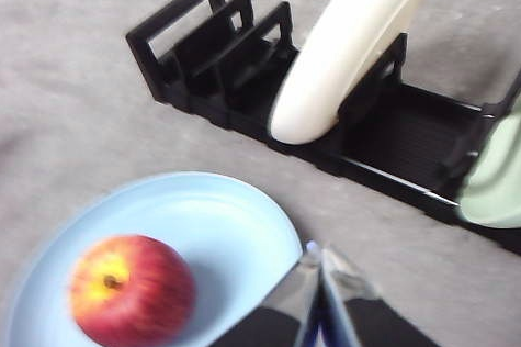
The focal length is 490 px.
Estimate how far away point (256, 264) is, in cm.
36.6
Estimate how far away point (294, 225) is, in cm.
39.1
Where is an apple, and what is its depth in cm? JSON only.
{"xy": [133, 288], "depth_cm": 28.6}
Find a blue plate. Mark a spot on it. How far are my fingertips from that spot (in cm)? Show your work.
Where the fingertips would meet: at (320, 260), depth ≈ 13.4 cm
Blue plate: at (238, 243), depth ≈ 38.0 cm
Forward = object depth - fingertip depth = 38.0 - 13.4 = 24.6 cm
Right of the fingertips ≈ -6.3 cm
Down from the fingertips ≈ 3.4 cm
Total distance = sqrt(forward^2 + right^2 + down^2) = sqrt(24.6^2 + (-6.3)^2 + 3.4^2) = 25.6 cm
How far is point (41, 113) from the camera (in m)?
0.508
